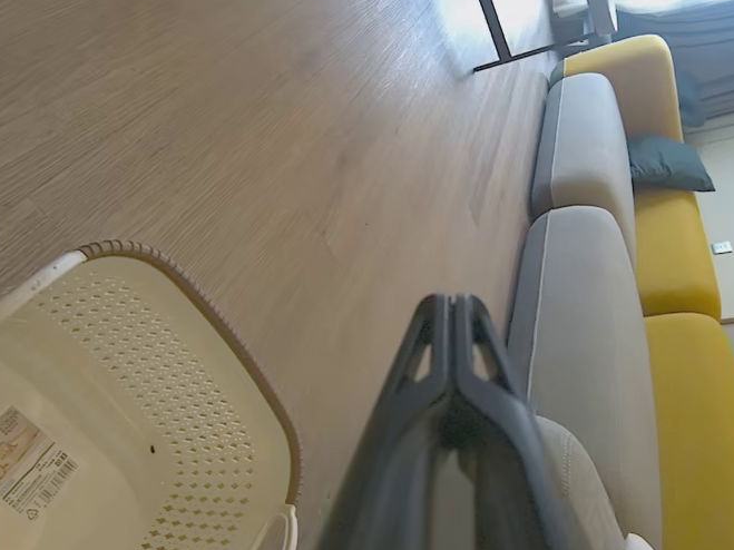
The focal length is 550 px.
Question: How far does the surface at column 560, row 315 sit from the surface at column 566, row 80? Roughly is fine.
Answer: about 1619 millimetres

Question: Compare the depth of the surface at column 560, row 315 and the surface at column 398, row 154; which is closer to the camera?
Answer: the surface at column 398, row 154

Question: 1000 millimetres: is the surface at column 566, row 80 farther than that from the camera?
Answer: yes

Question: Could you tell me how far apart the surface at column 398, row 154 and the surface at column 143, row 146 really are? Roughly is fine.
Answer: about 602 millimetres

